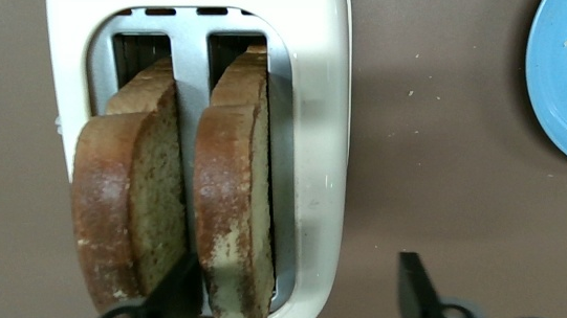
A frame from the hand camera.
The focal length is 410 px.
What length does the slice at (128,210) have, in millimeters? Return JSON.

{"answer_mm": 77}

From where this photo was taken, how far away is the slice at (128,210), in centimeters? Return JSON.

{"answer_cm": 13.5}

